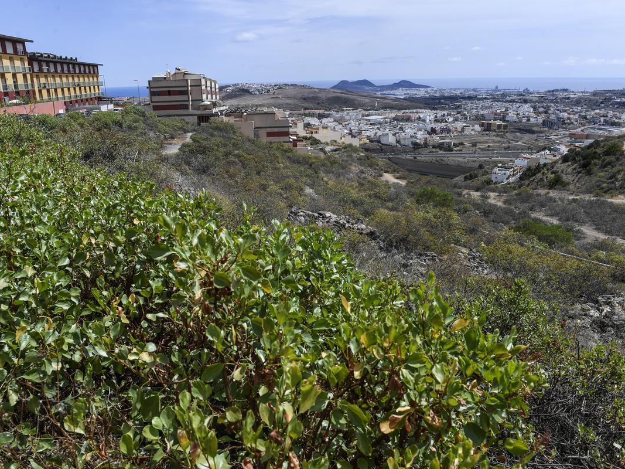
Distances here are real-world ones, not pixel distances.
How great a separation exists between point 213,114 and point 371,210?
2672 cm

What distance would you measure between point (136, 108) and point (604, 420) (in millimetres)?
36623

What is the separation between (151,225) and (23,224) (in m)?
0.77

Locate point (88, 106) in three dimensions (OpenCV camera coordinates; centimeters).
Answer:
(-2870, -1636, 5032)

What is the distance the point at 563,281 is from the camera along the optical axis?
375 inches

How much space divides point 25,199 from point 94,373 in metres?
1.65

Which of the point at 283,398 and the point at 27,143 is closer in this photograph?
the point at 283,398

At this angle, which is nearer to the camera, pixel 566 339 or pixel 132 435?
pixel 132 435

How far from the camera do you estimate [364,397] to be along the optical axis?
61.5 inches

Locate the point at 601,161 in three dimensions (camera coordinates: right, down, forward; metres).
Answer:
(23.42, -5.91, 33.54)

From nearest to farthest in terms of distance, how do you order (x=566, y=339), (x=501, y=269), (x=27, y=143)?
(x=566, y=339)
(x=27, y=143)
(x=501, y=269)

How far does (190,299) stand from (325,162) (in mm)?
28312

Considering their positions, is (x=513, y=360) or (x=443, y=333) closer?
(x=513, y=360)

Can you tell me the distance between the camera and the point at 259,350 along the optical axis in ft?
4.79

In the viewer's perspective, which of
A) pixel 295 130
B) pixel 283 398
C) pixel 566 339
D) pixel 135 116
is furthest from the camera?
pixel 295 130

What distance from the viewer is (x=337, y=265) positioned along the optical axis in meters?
2.45

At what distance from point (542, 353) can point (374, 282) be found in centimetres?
266

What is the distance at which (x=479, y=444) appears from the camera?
1.33 m

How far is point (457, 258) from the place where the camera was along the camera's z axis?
426 inches

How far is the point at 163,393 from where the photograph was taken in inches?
68.8

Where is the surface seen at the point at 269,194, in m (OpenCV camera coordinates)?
(-1.60, -1.47, 14.92)

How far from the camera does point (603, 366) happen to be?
390 centimetres

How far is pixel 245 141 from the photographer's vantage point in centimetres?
2818
